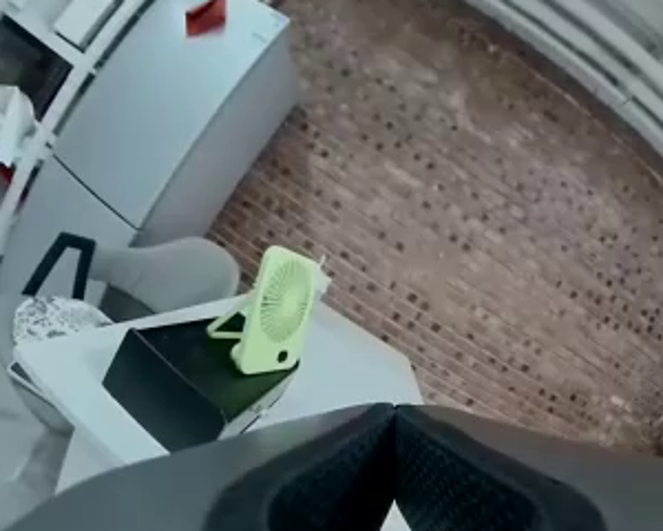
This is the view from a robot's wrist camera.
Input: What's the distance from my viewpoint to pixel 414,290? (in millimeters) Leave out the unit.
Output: 1578
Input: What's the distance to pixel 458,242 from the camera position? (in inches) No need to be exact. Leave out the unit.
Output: 61
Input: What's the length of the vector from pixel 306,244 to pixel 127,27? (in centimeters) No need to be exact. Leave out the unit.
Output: 119
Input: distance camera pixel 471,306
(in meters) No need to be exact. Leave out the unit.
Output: 1.56
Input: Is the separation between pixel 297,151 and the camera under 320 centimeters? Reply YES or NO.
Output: YES
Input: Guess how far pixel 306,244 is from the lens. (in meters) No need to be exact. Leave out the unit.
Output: 1.61
